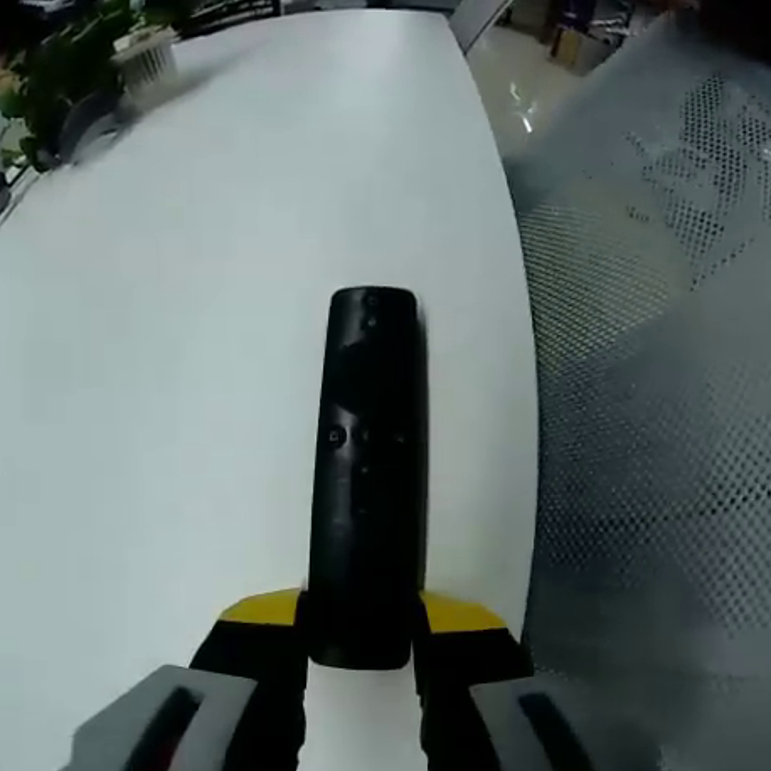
The distance from the camera to the long black remote control at x=359, y=601 is 4 inches.
